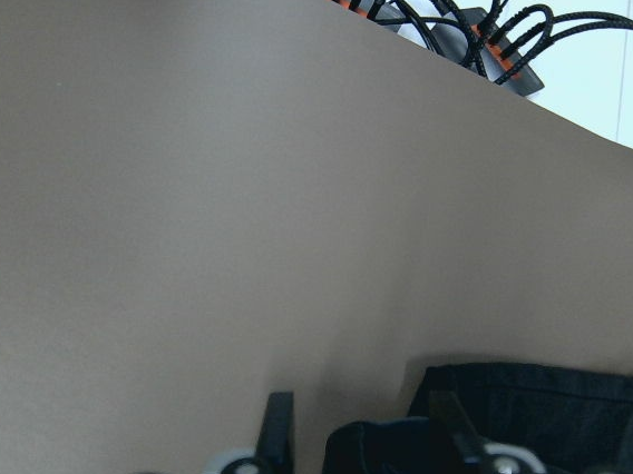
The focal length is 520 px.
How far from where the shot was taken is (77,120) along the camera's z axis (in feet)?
0.821

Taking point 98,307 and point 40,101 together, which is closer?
point 98,307

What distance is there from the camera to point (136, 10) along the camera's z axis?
0.277m

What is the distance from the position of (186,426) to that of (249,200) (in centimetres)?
10.9

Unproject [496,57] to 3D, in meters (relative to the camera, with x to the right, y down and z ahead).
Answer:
(0.140, -0.140, 0.401)

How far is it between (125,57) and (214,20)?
2.15 inches

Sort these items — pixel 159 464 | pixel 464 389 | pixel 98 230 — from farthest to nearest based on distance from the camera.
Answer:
pixel 464 389
pixel 98 230
pixel 159 464

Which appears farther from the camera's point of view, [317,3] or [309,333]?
[317,3]

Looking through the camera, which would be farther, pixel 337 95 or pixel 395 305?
pixel 337 95

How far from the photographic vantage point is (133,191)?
0.247m

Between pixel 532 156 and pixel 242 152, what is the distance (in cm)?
18.3

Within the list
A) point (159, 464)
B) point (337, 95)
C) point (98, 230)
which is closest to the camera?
point (159, 464)

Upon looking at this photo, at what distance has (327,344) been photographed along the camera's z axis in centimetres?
25.1

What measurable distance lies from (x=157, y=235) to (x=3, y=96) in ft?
0.320

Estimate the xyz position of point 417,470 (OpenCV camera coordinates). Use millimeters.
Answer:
(44, 101, 224)

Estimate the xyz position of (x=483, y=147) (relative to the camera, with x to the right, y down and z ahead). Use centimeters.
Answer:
(10.2, -5.5, 31.6)

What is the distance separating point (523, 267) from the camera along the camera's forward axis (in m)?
0.298

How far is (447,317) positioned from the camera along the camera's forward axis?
0.901 ft

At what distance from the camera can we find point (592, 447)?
26.9 centimetres

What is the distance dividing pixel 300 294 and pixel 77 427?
0.362 ft

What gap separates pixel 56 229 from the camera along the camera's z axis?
0.763 feet

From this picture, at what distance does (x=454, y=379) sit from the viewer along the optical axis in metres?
0.260

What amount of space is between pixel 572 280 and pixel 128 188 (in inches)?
9.93
